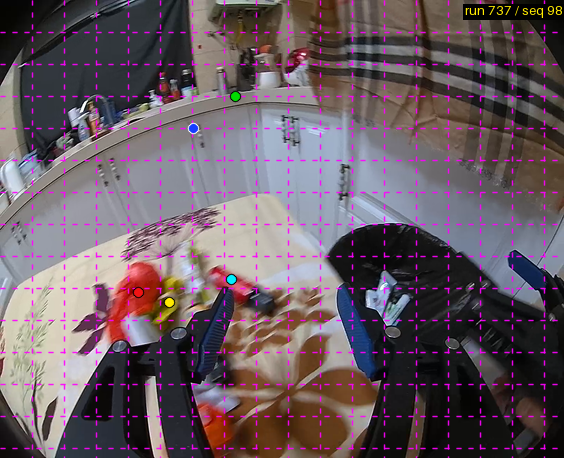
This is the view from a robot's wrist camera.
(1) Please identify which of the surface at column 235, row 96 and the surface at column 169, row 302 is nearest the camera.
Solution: The surface at column 169, row 302
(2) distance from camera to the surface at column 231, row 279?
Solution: About 19.4 centimetres
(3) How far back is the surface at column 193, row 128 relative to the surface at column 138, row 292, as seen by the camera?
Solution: About 65.7 centimetres
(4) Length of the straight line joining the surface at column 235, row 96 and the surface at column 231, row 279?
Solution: About 94.1 centimetres
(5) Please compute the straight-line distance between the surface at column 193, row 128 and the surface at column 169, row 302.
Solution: About 90.4 centimetres
